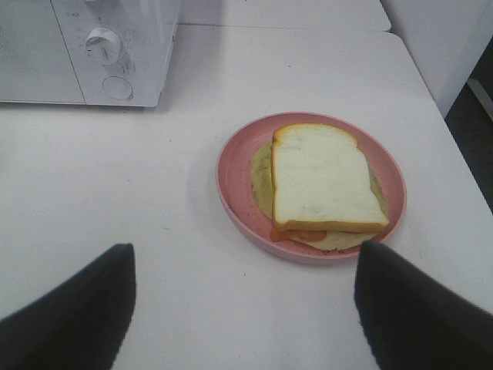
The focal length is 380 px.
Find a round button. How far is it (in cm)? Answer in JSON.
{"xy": [117, 88], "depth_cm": 48.6}
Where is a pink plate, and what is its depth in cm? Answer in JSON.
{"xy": [233, 179], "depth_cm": 45.0}
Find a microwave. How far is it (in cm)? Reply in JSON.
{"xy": [71, 52], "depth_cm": 44.8}
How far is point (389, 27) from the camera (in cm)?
70.8
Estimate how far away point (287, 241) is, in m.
0.390
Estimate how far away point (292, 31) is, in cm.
68.3
